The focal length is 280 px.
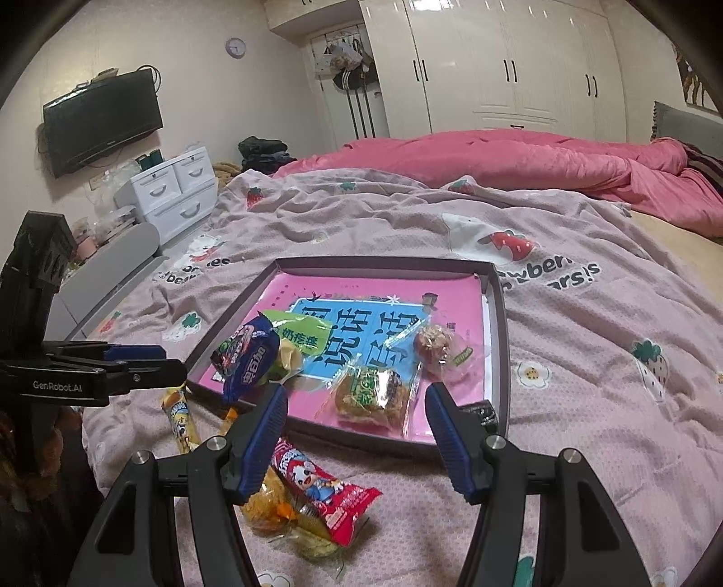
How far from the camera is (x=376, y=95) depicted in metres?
2.41

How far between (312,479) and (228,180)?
1.81m

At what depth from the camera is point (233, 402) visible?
208 millimetres

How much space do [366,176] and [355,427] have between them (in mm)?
579

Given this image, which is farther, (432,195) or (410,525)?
(432,195)

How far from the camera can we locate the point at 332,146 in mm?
3028

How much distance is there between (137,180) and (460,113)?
8.063ft

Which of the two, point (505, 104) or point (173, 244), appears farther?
point (505, 104)

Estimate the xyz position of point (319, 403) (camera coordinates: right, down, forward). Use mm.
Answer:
(-33, 76, 229)

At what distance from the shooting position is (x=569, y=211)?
1.241 feet

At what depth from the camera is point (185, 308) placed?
0.39 m

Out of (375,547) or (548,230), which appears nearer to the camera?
(375,547)

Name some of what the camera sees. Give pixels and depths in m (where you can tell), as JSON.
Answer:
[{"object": "red packet", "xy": [323, 490], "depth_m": 0.137}, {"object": "wall television", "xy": [101, 122]}, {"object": "cake", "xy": [373, 398], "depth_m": 0.196}, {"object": "bunched pink duvet", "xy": [520, 158], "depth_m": 0.541}]

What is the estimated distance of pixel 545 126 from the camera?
158.5cm

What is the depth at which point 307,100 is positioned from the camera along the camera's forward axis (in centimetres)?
249.3

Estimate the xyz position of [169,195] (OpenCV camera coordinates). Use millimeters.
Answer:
(-1005, -640, 1127)

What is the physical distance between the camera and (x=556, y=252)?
10.99 inches

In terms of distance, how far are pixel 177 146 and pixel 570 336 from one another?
7.091 ft
